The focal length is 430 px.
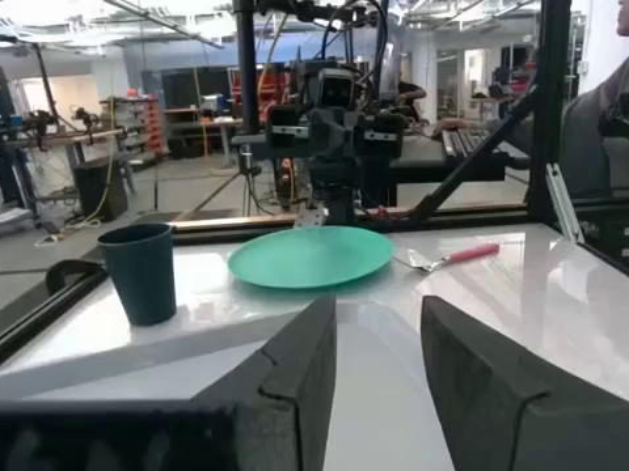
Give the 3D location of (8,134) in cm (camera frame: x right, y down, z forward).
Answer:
(-255.3, -84.9, 368.8)

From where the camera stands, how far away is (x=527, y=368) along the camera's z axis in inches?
2.57

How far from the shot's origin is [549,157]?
0.647 meters

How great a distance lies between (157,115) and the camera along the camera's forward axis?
4448 mm

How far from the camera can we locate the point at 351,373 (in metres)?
0.337

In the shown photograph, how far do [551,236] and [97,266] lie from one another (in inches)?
24.77

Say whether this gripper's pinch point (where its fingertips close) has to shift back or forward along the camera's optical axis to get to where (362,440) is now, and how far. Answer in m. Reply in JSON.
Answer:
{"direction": "forward", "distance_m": 0.165}

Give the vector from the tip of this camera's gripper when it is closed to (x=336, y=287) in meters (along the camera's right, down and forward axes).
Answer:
(0.009, 0.040, 0.385)

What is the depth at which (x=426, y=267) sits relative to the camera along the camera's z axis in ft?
1.664

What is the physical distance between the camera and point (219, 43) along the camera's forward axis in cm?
441.7

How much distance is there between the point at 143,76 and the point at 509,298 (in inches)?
187.11

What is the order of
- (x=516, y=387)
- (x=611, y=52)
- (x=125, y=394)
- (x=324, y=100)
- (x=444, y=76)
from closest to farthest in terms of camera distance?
(x=516, y=387), (x=125, y=394), (x=324, y=100), (x=611, y=52), (x=444, y=76)

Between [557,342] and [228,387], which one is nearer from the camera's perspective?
[228,387]

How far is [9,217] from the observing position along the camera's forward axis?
139.71 inches

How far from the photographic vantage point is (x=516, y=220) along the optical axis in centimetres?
64.2

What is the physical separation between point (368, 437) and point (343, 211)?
44.5 centimetres

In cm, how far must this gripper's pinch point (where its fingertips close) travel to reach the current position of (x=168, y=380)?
30.3

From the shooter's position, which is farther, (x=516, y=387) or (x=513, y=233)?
(x=513, y=233)

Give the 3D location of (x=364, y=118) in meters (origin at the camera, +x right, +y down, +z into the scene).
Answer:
(0.070, -0.160, 0.577)

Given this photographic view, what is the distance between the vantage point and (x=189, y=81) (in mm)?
4459

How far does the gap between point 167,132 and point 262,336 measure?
454.2cm

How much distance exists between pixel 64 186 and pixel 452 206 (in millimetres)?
4190

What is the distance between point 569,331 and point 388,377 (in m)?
0.176

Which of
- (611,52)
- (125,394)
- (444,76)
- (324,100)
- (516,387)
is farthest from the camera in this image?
(444,76)

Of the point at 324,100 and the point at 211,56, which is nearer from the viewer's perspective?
the point at 324,100

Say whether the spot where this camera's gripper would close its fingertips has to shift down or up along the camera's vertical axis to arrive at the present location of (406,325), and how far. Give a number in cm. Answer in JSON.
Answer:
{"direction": "down", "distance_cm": 6.2}

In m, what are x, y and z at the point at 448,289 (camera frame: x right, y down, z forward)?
(0.148, 0.060, 0.457)
